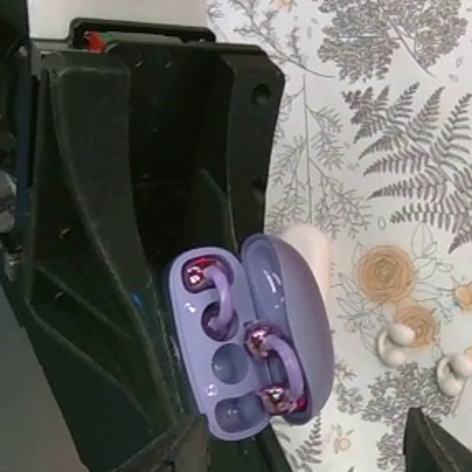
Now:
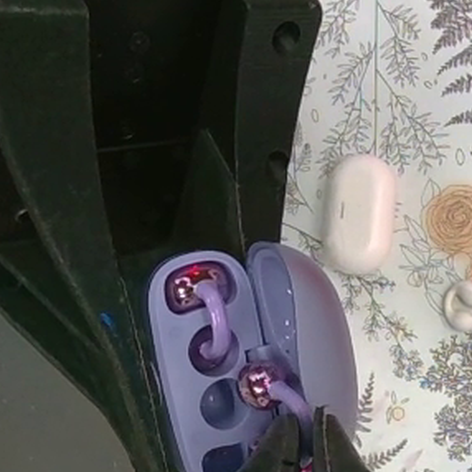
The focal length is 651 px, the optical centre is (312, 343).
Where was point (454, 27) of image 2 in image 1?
[369, 122]
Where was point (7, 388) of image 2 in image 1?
out of view
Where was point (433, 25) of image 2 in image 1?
[352, 121]
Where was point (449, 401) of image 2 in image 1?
[388, 430]
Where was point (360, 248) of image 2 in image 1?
hidden
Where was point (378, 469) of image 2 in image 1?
out of view
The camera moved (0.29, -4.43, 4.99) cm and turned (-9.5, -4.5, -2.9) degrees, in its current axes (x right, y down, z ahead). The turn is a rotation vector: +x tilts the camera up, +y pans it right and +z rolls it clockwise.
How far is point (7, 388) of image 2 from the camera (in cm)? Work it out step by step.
Match in image 1: out of view, so can't triangulate
Depth by eye: about 44.0 cm
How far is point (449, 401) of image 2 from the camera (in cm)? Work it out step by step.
Match in image 1: (388, 430)
Lens distortion: small
Without the rotation = (388, 430) rotated by (9.5, 4.5, 2.9) degrees = (438, 327)
Shift in y = 327 - 401 = -74 px
Pixels from centre = 327 - 343 = -16 px
Depth = (focal length * move down - pixels from centre * move ahead) / shift = (651 * (-4.43) - (-16) * 4.99) / (-74) = (-2883.93 - (-79.84)) / (-74) = -2804.09 / (-74) = 37.9 cm
